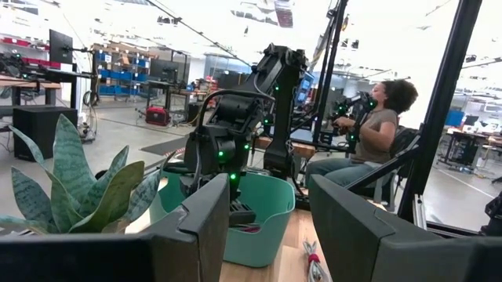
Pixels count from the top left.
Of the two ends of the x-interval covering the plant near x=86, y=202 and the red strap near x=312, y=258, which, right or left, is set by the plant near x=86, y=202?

left

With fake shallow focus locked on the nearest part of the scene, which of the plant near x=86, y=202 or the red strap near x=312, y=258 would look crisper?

the plant

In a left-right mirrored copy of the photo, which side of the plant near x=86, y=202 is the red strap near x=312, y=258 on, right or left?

left

